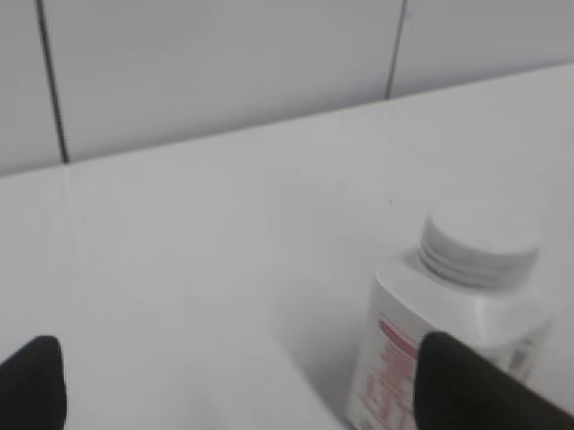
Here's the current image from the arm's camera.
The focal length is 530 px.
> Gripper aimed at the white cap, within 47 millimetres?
no
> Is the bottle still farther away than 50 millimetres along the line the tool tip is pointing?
yes
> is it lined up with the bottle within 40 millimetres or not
no
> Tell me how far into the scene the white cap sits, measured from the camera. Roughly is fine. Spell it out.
two hundred thirteen millimetres
